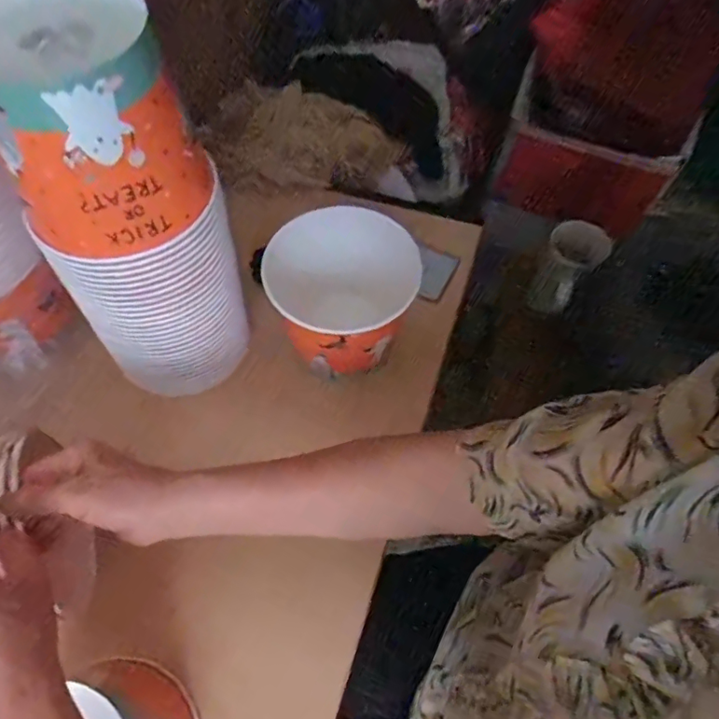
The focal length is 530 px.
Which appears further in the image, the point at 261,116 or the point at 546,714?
the point at 261,116

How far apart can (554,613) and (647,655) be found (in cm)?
7.5

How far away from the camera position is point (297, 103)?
29.17 inches

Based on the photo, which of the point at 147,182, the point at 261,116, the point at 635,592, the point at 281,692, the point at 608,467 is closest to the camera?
the point at 635,592

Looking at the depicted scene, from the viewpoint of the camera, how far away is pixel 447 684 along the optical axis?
1.532ft

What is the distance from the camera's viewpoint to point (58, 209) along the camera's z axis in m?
0.383

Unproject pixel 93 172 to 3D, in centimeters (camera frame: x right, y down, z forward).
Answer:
(-18.3, -12.7, 36.4)

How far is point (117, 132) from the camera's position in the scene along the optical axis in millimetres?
353

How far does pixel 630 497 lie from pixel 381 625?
0.339 metres

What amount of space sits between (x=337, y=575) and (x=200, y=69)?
64.8 cm

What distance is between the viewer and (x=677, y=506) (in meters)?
0.274

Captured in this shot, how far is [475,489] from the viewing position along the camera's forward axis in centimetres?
39.5

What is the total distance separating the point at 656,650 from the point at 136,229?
1.376ft

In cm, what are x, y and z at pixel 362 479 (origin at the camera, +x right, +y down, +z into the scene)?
(0.2, 9.6, 41.5)

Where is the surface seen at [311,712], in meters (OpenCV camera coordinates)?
(-0.047, 0.339, 0.488)

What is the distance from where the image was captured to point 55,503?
0.363 metres

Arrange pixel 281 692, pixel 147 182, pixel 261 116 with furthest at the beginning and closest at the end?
pixel 261 116, pixel 281 692, pixel 147 182

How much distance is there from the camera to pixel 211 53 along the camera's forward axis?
0.690 meters

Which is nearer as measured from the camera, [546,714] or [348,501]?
[546,714]

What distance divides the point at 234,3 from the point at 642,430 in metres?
0.648

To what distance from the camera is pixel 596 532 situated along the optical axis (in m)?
0.310

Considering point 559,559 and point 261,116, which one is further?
point 261,116

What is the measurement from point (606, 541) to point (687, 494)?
0.053 meters
